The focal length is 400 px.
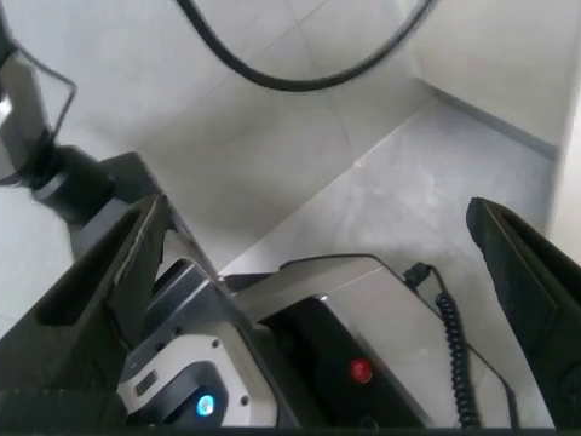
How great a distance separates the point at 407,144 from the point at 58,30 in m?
0.746

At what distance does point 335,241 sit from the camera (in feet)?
3.056

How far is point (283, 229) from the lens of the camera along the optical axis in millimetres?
1054

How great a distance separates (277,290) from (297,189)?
0.383 meters

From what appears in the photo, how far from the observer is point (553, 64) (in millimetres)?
586

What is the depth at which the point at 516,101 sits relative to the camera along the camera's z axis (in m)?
0.708

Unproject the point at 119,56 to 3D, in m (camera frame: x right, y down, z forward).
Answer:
(-0.284, -0.268, 0.655)

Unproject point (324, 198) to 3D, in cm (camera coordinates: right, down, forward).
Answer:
(8.8, -5.1, 101.1)

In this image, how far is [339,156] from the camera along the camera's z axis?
3.234ft

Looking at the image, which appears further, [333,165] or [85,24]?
[333,165]

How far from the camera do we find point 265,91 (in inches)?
31.38

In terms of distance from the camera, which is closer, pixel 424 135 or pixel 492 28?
pixel 492 28

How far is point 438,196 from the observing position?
866 millimetres

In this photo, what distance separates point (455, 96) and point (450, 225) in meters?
0.284

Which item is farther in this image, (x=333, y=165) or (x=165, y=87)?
(x=333, y=165)

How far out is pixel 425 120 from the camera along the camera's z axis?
985 millimetres

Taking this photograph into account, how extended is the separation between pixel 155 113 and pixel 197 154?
0.129m

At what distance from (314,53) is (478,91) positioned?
0.334 meters

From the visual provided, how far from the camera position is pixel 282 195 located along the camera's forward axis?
1.008m

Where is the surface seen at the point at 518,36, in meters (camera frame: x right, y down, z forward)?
(0.350, -0.278, 0.603)

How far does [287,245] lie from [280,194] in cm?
13.3
